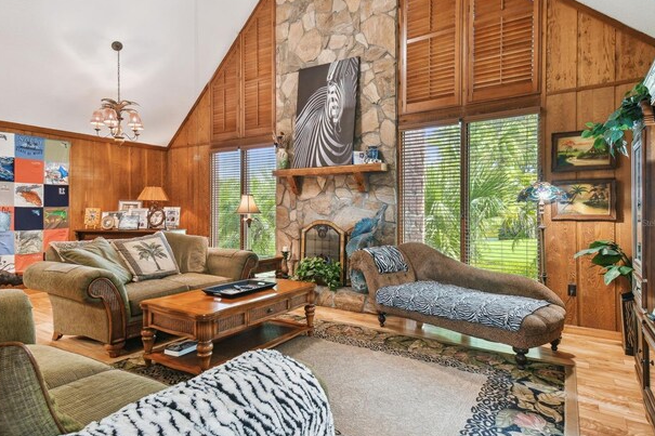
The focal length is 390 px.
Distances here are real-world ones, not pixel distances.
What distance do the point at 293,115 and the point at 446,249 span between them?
295 cm

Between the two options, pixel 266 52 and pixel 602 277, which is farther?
pixel 266 52

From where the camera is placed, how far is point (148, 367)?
283 cm

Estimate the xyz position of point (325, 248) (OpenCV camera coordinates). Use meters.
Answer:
(-0.03, 0.41, 5.23)

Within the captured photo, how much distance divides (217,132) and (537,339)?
576 cm

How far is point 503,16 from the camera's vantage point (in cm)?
413

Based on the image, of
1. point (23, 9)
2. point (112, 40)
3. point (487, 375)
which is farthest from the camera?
point (112, 40)

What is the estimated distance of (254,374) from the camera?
1.16 metres

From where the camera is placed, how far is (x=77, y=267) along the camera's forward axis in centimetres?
310

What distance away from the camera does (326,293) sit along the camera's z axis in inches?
187

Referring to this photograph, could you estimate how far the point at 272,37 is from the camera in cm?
603

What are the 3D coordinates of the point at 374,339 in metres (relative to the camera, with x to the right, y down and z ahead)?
(0.42, 1.09, 3.44)

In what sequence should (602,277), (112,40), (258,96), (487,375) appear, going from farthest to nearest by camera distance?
(258,96)
(112,40)
(602,277)
(487,375)

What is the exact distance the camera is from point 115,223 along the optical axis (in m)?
6.21

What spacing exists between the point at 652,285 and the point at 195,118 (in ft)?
22.4

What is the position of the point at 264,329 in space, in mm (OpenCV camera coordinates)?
(-565, 1007, 3481)

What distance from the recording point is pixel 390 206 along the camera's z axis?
15.7ft

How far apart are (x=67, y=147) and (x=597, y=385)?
7.10 meters

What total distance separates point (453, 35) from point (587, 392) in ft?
12.5

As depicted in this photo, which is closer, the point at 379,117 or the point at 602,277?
the point at 602,277

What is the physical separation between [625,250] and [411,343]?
2143mm

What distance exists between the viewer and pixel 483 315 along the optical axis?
293 cm
